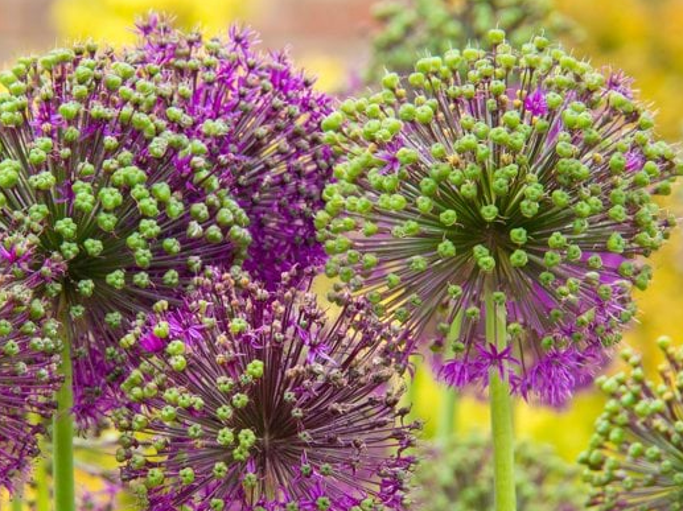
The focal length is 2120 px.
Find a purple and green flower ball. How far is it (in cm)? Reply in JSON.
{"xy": [500, 210], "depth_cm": 61.6}
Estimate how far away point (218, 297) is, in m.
0.612
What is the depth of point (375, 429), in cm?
61.1
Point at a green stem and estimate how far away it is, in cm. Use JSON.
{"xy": [448, 391], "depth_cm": 88.1}
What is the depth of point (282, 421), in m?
0.610
